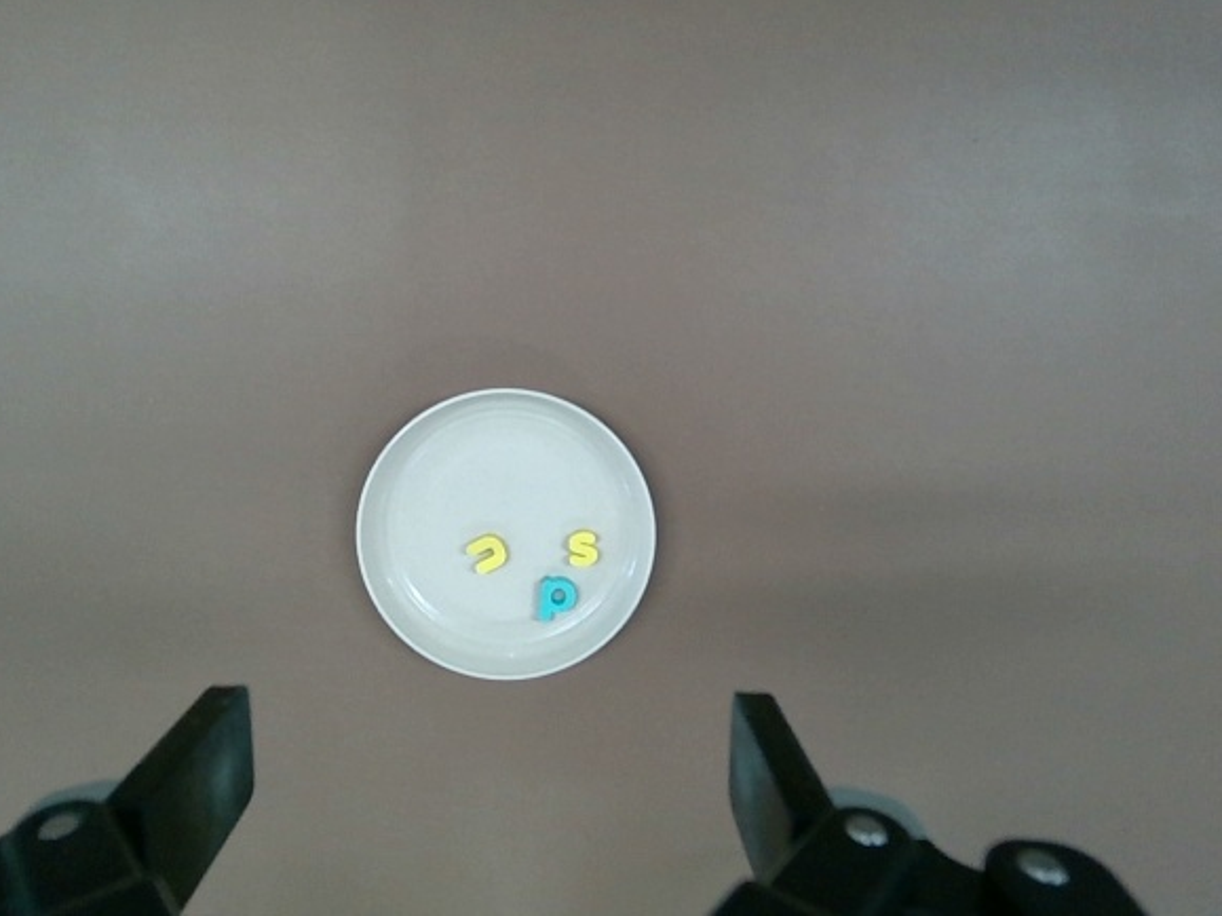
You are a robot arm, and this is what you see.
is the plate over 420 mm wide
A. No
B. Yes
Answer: A
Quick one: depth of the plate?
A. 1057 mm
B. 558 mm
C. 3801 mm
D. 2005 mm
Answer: B
